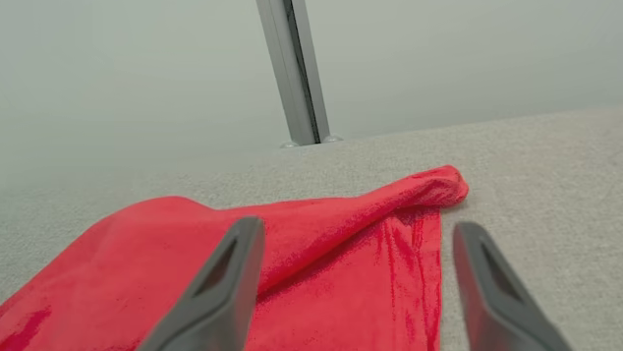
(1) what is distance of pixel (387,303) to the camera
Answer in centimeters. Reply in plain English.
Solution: Approximately 23.7 centimeters.
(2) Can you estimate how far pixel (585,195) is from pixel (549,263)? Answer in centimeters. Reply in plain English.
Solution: Best guess: 7.9 centimeters.
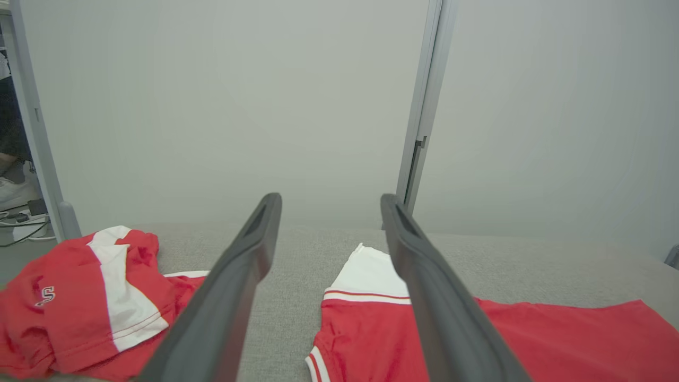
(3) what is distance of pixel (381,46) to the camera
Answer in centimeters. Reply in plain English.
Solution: Approximately 62.5 centimeters.
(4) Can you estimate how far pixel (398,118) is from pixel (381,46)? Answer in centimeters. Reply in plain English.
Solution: Best guess: 17.8 centimeters.
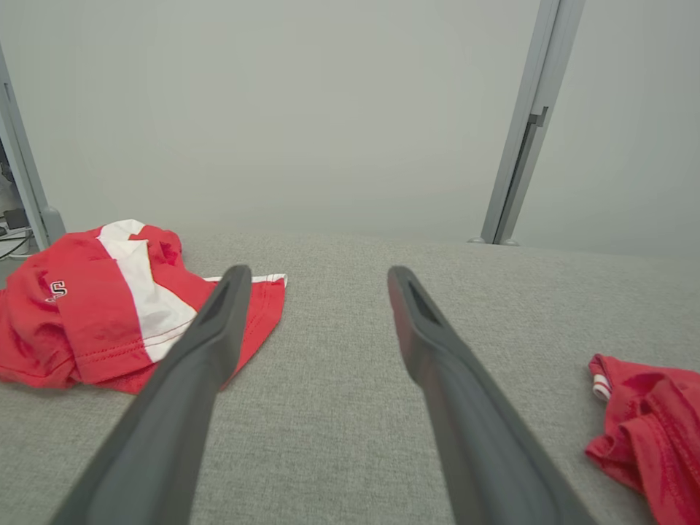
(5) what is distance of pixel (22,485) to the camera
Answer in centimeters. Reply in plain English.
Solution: Approximately 17.1 centimeters.
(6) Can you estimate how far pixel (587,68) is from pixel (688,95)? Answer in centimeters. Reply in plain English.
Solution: Best guess: 19.1 centimeters.
